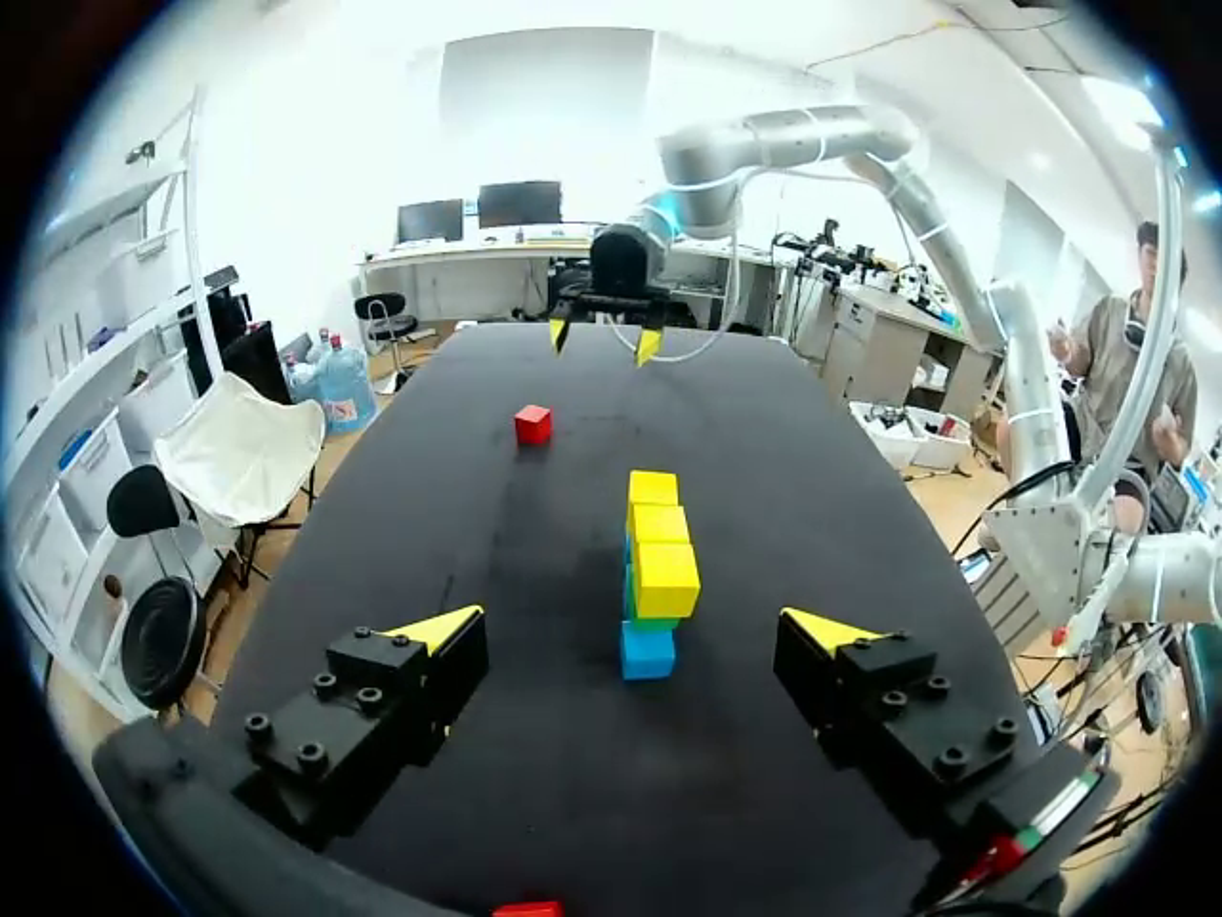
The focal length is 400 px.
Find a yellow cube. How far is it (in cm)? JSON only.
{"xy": [663, 568], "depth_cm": 20.6}
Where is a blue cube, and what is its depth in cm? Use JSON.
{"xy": [646, 650], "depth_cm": 22.6}
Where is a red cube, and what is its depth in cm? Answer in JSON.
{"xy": [531, 421], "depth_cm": 42.1}
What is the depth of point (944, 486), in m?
1.750
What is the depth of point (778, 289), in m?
2.595
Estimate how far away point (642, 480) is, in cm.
26.2
